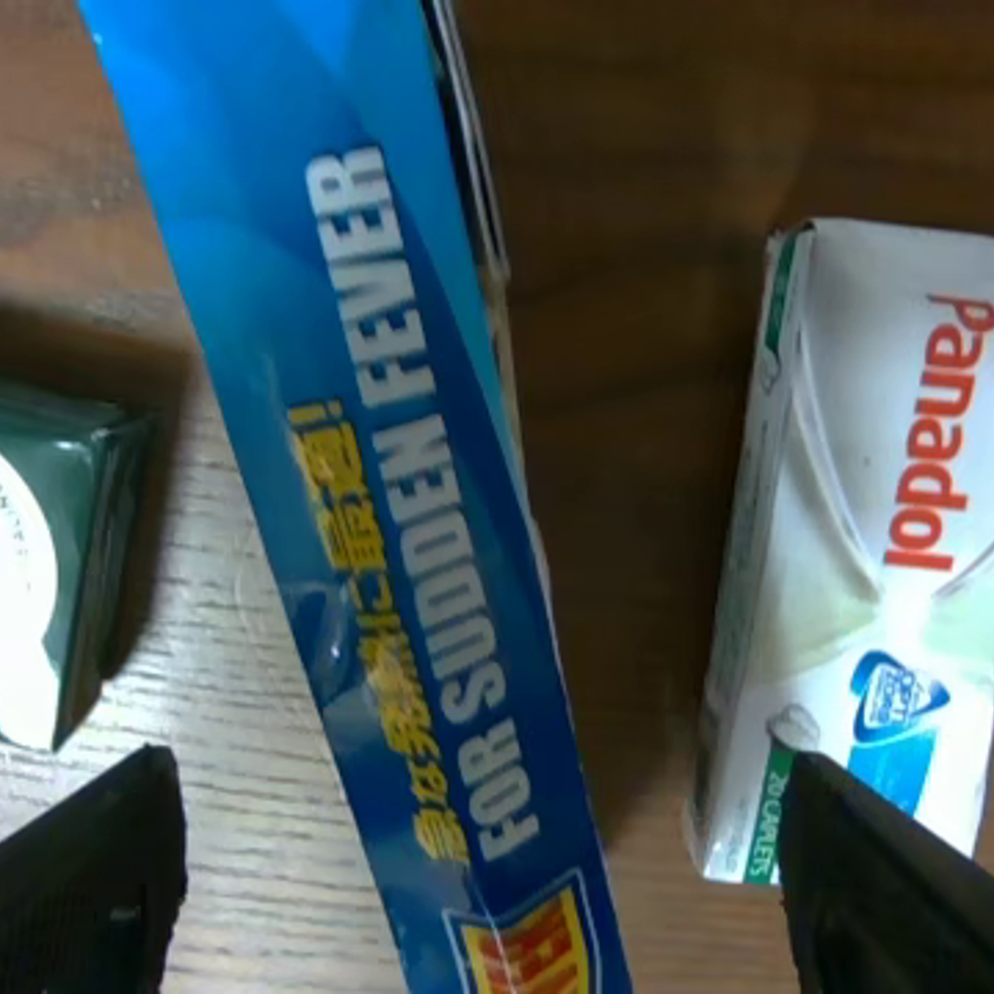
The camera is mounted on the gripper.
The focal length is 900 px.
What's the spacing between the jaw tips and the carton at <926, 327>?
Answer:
approx 106 mm
